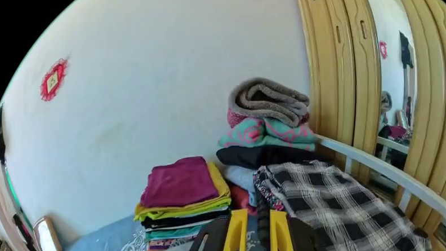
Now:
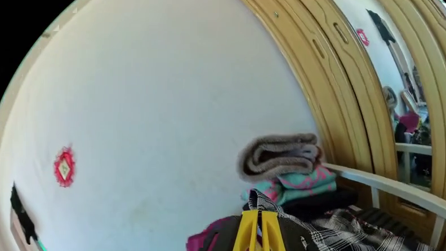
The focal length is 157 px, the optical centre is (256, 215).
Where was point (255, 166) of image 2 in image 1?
[247, 101]
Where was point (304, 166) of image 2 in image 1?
[291, 119]
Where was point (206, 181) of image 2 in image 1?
[187, 114]
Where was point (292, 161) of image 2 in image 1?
[282, 110]
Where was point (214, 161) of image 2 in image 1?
[201, 95]
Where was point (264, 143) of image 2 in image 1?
[262, 84]
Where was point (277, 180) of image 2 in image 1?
[263, 122]
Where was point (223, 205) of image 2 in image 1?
[197, 144]
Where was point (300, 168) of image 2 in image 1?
[287, 119]
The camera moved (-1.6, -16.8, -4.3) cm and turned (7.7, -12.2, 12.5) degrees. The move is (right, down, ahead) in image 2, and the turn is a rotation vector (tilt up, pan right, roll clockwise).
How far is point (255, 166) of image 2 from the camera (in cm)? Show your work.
Same point in image 1: (247, 101)
Lens distortion: too large to triangulate
Estimated depth ≈ 66.4 cm
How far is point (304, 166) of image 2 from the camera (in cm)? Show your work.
Same point in image 1: (291, 119)
Lens distortion: too large to triangulate
Estimated depth ≈ 72.2 cm
